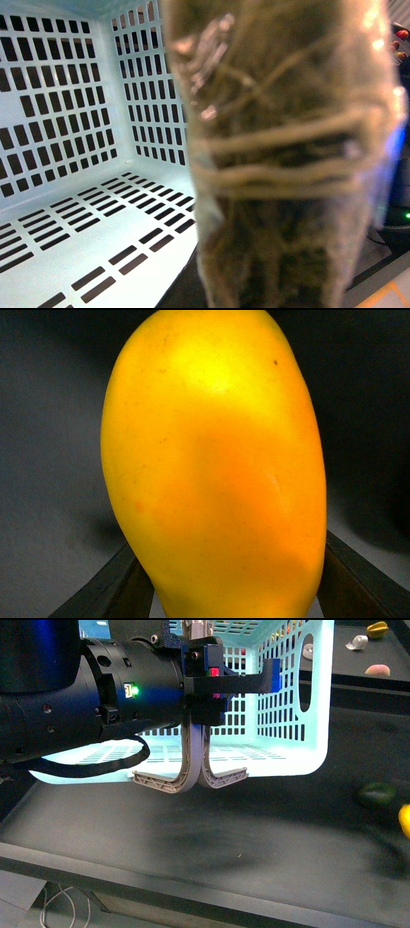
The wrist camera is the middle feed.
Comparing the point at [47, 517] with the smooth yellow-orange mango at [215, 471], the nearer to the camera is the smooth yellow-orange mango at [215, 471].
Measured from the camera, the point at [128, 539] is 7.1 centimetres away.
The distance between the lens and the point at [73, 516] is 12.4 centimetres.
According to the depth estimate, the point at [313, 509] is 6.6 centimetres from the camera.
